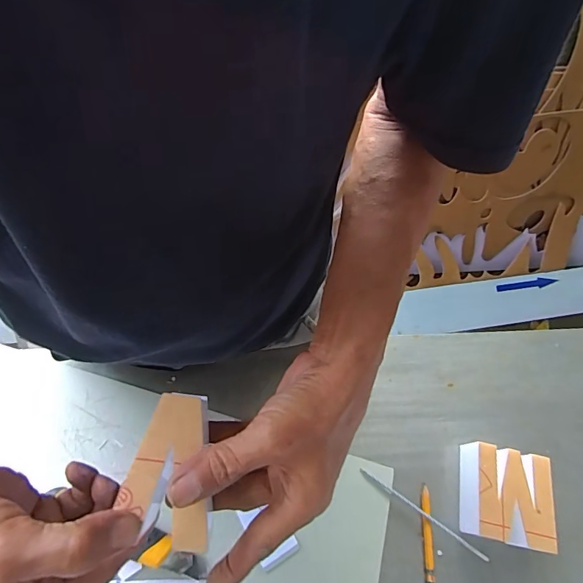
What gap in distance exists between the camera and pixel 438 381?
48.5 centimetres

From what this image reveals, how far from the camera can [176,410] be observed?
0.25 metres

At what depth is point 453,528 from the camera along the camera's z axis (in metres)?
0.41

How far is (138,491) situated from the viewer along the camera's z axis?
0.23 m

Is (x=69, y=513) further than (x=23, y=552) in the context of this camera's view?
Yes

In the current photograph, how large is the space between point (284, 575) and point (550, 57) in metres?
0.45

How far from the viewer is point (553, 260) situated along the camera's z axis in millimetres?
1415

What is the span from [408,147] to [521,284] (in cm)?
130.8

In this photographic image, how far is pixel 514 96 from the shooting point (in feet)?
0.78

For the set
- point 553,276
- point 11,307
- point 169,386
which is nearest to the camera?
point 11,307

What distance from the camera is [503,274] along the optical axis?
142.7 cm

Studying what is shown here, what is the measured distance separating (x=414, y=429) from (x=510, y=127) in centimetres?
32.5

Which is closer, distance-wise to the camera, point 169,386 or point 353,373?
point 353,373

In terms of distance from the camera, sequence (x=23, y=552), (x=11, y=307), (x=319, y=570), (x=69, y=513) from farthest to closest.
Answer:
(x=319, y=570) > (x=11, y=307) > (x=69, y=513) > (x=23, y=552)

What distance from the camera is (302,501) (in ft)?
0.79

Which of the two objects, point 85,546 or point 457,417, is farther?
point 457,417

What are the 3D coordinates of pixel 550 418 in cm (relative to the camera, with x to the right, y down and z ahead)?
(29.3, 14.4, 47.8)

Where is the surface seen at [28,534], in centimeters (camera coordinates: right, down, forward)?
(-12.9, 11.9, 19.7)

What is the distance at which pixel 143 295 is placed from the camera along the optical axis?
274 mm

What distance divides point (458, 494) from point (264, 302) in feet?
0.99

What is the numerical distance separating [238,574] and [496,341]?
1.310 ft

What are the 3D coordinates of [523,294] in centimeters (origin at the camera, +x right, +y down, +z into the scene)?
(78.2, 0.8, 141.6)

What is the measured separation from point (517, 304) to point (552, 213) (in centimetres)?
30.8
